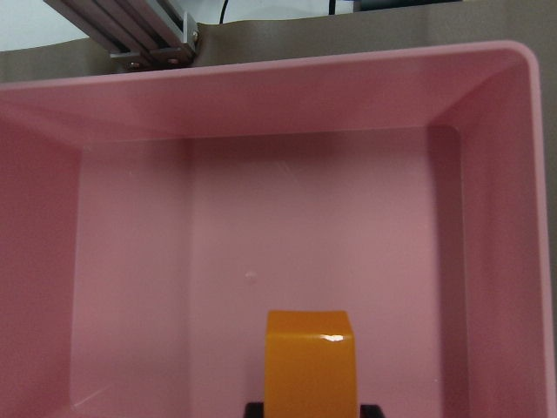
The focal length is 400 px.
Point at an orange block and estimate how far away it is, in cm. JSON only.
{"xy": [310, 357], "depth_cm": 14.1}
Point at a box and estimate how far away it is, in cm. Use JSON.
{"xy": [180, 204], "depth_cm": 31.9}
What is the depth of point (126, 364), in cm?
31.5
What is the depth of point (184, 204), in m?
0.318
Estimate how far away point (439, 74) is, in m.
0.214
